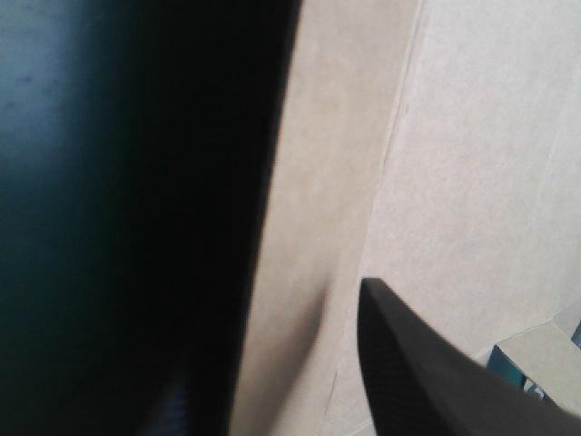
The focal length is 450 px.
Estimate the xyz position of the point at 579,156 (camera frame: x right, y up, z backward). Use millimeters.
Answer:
(184, 25, -286)

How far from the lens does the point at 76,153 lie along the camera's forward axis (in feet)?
0.284

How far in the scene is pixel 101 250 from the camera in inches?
3.78

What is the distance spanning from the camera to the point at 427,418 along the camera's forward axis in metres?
0.067

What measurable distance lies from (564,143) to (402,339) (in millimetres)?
230

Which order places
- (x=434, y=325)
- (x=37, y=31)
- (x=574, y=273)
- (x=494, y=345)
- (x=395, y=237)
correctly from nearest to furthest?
(x=37, y=31) → (x=395, y=237) → (x=434, y=325) → (x=494, y=345) → (x=574, y=273)

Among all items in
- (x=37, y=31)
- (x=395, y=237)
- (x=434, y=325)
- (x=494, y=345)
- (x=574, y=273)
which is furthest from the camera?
(x=574, y=273)

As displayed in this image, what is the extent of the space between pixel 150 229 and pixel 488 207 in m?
0.175

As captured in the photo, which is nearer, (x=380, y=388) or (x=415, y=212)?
(x=380, y=388)

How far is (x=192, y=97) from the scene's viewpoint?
0.098m

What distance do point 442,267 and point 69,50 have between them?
17.8 centimetres

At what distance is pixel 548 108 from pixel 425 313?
0.122 metres

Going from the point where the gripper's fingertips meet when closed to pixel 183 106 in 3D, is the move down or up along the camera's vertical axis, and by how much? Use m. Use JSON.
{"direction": "up", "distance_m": 0.051}

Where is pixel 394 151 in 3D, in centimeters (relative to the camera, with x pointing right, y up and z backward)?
(3.7, 1.5, -15.4)

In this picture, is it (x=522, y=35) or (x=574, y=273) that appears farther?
(x=574, y=273)

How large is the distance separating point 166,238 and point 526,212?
22.2 cm

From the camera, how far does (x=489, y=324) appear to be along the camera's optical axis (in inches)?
10.78

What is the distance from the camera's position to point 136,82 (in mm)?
90

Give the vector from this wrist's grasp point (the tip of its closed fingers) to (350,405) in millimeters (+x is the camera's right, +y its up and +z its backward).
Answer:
(25, -55, -67)

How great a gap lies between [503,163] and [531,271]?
0.118 meters

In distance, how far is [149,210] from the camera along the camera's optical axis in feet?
0.328

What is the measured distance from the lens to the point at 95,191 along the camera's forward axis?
9.1cm

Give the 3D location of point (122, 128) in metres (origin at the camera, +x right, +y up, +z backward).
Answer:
(-0.033, 0.014, -0.091)

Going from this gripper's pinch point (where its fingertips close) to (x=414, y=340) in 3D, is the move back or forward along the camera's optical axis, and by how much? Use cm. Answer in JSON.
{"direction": "back", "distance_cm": 3.5}

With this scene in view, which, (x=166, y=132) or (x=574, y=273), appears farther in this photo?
(x=574, y=273)

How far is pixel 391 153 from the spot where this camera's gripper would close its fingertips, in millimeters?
66

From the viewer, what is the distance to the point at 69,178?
0.087 metres
